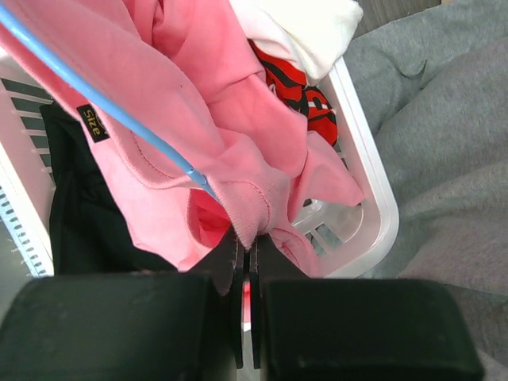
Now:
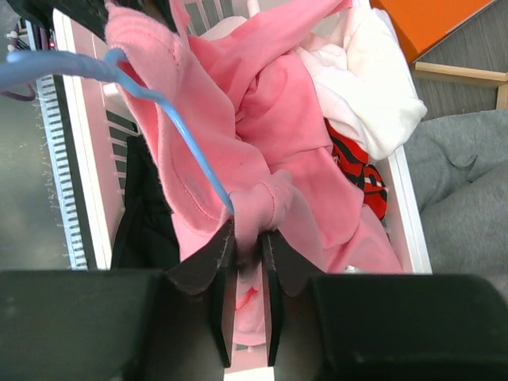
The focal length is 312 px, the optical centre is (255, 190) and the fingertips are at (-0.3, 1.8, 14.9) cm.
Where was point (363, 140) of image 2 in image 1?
[295, 57]
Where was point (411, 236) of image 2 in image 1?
[365, 156]
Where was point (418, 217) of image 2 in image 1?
[370, 134]
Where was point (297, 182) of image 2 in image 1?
[235, 119]
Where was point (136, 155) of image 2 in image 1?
[55, 127]
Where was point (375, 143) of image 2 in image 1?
[311, 60]
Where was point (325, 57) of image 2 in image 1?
out of view
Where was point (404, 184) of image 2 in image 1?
[350, 101]
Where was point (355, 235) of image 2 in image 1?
[306, 165]
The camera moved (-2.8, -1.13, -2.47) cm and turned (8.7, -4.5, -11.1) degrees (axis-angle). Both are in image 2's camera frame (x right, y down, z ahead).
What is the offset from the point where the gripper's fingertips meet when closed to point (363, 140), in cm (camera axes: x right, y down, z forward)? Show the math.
Match in image 1: (295, 57)
Lens distortion: small
Without the rotation = (295, 57) rotated by (-8.7, 4.5, 11.1) degrees = (337, 120)
Shift in x = 337 − 363 = -26 px
Pixels from centre = 337 − 255 = 82 px
Depth = (focal length × move right − pixels from centre × move ahead) / shift = (312 × (-2.8) − 82 × (-2.47)) / (-26) = (-873.6 − (-202.54)) / (-26) = -671.06 / (-26) = 25.8 cm
Right of the camera = (x − centre x) × depth / focal length = (363 − 255) × 25.8 / 312 = 8.9 cm
Down from the camera = (y − centre y) × depth / focal length = (140 − 190) × 25.8 / 312 = -4.1 cm
Offset = (right, down, depth) − fingertips = (8.9, -4.1, 25.8) − (-0.3, 1.8, 14.9) = (9.2, -5.9, 10.9) cm
Would closing now pinch that exact spot? no
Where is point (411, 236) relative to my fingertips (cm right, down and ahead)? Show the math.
Match in image 1: (365, 156)
Lens distortion: small
Without the rotation = (365, 156) rotated by (-8.7, 4.5, 11.1) degrees = (393, 228)
Shift in x = 393 − 411 = -18 px
Pixels from centre = 393 − 255 = 138 px
Depth = (focal length × move right − pixels from centre × move ahead) / shift = (312 × (-2.8) − 138 × (-2.47)) / (-18) = (-873.6 − (-340.86)) / (-18) = -532.74 / (-18) = 29.6 cm
Right of the camera ≈ 15.0 cm
Down from the camera ≈ 4.5 cm
Offset = (right, down, depth) − fingertips = (15.0, 4.5, 29.6) − (-0.3, 1.8, 14.9) = (15.3, 2.7, 14.7) cm
Would closing now pinch that exact spot? no
